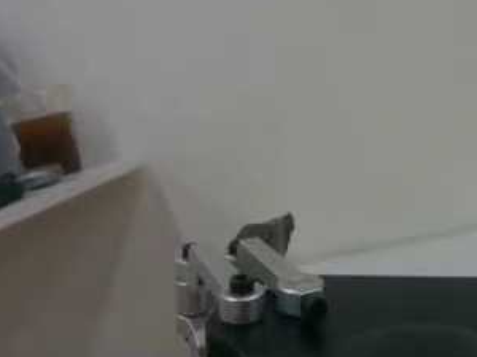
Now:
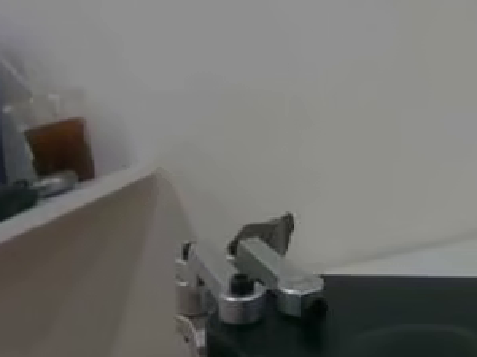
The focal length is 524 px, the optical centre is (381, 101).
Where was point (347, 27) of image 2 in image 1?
[329, 33]
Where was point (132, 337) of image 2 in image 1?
[114, 325]
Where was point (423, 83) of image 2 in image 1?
[401, 89]
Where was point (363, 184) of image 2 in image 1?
[340, 184]
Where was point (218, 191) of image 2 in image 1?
[201, 187]
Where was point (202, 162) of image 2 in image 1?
[186, 159]
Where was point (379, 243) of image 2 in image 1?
[354, 241]
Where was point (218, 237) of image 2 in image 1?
[200, 231]
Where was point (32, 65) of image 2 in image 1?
[21, 60]
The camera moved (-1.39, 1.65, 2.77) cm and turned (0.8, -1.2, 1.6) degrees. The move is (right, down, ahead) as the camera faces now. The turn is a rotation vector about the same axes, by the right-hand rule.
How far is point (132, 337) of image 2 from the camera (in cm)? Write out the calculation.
Same point in image 1: (114, 325)
Lens distortion: small
With the camera's turn undone = (114, 325) rotated by (-0.8, 1.2, -1.6) degrees = (132, 339)
Parallax in y = 339 - 337 = 2 px, too small to triangulate
Estimated depth ≈ 76.1 cm
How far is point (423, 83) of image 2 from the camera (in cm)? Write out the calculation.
Same point in image 1: (401, 89)
Lens distortion: small
With the camera's turn undone = (401, 89) rotated by (-0.8, 1.2, -1.6) degrees = (412, 96)
Parallax in y = 96 - 83 = 13 px
Pixels from centre = 96 - 101 = -5 px
Depth = (focal length · move down - pixels from centre · move ahead) / parallax = (524 · 1.65 - (-5) · 2.77) / 13 = (864.6 - (-13.85)) / 13 = 878.45 / 13 = 67.6 cm
